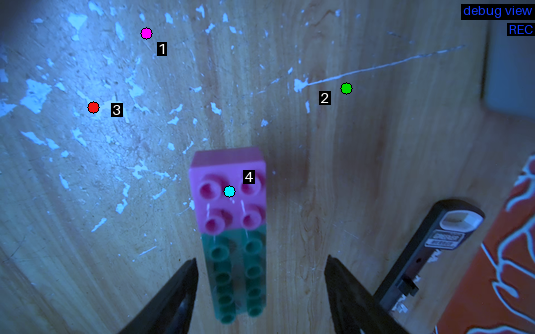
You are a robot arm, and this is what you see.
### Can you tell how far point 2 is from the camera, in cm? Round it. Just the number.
18

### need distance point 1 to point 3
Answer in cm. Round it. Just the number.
7

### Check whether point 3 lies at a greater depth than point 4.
yep

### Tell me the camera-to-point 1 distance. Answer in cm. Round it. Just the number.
13

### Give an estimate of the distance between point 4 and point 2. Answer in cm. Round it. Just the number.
15

